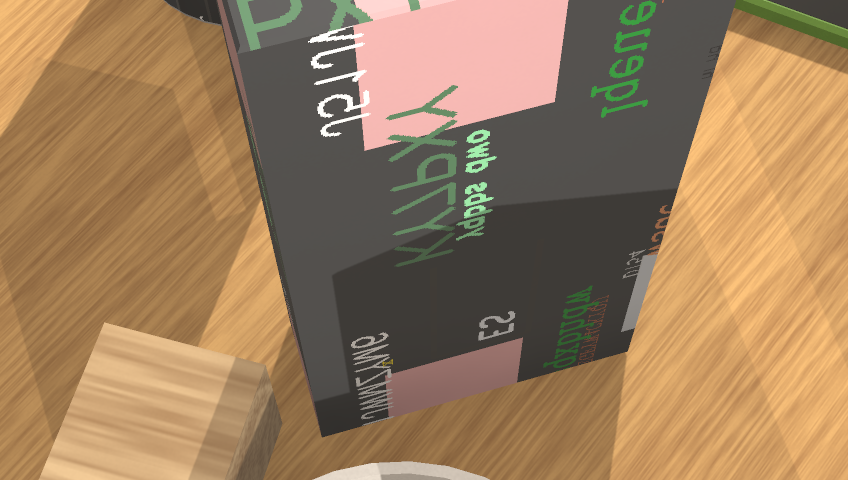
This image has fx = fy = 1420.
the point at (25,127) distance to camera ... 16.9 inches
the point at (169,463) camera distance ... 13.2 inches
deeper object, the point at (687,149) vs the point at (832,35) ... the point at (832,35)
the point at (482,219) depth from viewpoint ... 11.6 inches
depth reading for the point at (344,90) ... 9.4 inches
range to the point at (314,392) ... 13.9 inches
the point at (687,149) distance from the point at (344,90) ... 3.5 inches
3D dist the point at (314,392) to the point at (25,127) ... 5.5 inches
